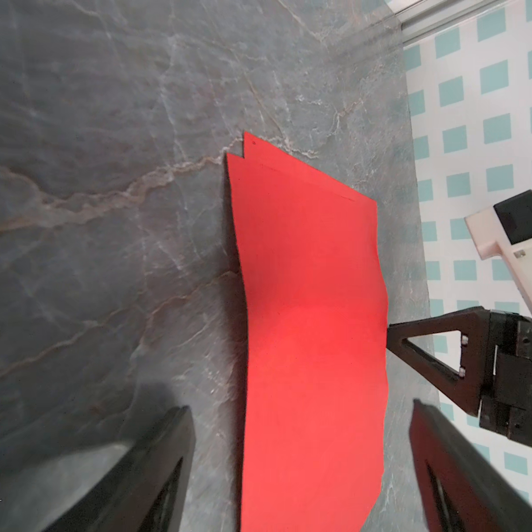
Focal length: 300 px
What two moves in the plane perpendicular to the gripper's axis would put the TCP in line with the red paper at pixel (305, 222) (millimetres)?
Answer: right: 5 millimetres and up: 31 millimetres
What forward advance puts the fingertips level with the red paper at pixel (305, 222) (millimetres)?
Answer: 91 millimetres
